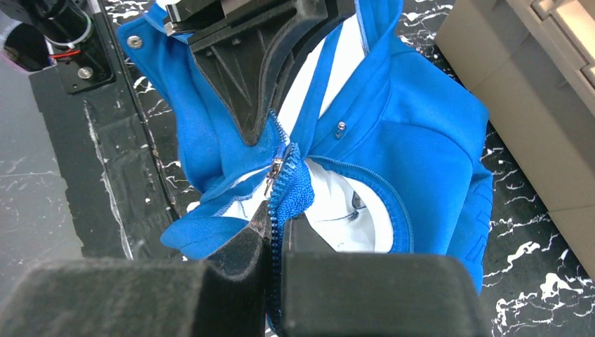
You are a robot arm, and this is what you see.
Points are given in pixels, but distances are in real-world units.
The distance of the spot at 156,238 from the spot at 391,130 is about 13.0 inches.
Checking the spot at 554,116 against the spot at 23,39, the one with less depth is the spot at 554,116.
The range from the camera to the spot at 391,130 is 14.9 inches.
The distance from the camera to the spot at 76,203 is 15.6 inches.
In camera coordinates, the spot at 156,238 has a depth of 15.4 inches.
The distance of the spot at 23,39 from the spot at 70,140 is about 7.3 inches.
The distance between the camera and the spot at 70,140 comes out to 16.4 inches.
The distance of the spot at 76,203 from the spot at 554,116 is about 23.6 inches.
